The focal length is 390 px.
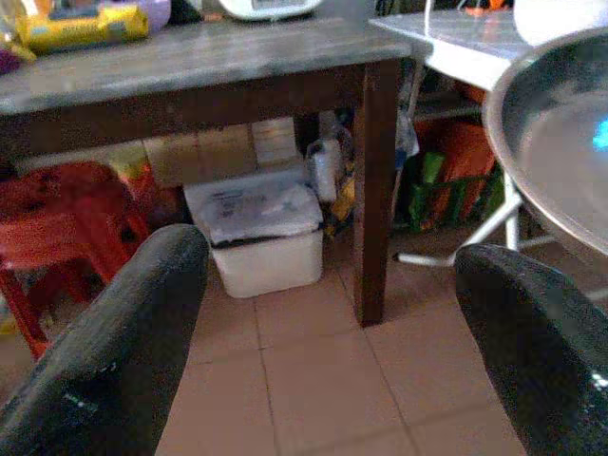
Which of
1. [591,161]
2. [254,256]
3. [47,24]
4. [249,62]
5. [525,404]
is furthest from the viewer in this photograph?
[254,256]

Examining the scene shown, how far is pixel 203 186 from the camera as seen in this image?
3.745 feet

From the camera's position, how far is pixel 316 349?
1001 millimetres

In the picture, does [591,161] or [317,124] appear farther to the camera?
[317,124]

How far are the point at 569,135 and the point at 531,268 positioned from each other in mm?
155

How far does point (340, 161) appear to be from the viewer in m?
1.145

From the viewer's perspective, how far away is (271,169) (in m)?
1.165

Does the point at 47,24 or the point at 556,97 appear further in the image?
the point at 47,24

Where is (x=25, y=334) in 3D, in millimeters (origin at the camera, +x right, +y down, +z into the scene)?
(-678, 260, 917)

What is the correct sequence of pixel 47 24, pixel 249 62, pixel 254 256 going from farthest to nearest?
pixel 254 256, pixel 47 24, pixel 249 62

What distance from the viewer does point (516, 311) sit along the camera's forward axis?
7.7 centimetres

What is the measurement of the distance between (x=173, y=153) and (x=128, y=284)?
1.107 m

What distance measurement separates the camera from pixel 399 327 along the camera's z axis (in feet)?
3.373

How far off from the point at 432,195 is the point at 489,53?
0.736 m

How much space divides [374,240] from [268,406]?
18.06 inches

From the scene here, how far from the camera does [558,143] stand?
0.196 m

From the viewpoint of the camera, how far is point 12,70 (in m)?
0.670

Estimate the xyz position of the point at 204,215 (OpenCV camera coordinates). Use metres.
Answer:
(-0.285, -0.032, 1.069)

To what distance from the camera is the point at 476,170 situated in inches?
47.41

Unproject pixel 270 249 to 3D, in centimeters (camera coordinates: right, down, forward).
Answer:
(-10.0, 6.1, 104.1)

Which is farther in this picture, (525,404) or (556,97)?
(556,97)

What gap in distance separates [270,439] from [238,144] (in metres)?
0.771

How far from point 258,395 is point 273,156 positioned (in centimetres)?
68.6
